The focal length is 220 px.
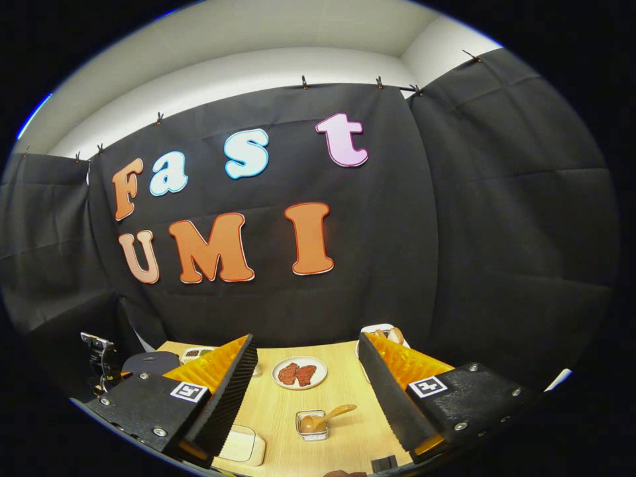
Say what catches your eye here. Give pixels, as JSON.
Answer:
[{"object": "clear glossy container", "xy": [311, 425]}]

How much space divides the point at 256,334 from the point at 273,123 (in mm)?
1014

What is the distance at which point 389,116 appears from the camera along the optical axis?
2.458 ft

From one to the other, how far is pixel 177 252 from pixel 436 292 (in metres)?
1.15

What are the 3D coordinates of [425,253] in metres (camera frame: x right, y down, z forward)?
(0.451, 0.068, 0.801)

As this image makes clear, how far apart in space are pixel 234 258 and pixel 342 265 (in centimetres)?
41.6

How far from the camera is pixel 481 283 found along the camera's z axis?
1.931ft

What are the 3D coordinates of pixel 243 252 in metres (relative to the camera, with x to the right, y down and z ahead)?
(-0.283, 0.061, 0.768)

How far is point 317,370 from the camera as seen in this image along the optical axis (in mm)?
601

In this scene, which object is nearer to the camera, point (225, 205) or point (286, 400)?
point (286, 400)

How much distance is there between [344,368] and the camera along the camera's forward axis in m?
0.60

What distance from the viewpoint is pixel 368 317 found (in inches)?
32.55

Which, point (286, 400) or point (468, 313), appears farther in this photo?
point (468, 313)

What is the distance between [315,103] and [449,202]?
0.72 metres

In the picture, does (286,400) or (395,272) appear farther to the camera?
(395,272)

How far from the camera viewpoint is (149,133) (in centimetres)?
68.6

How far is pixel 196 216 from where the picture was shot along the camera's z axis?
0.74 m

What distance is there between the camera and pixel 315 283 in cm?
79.8
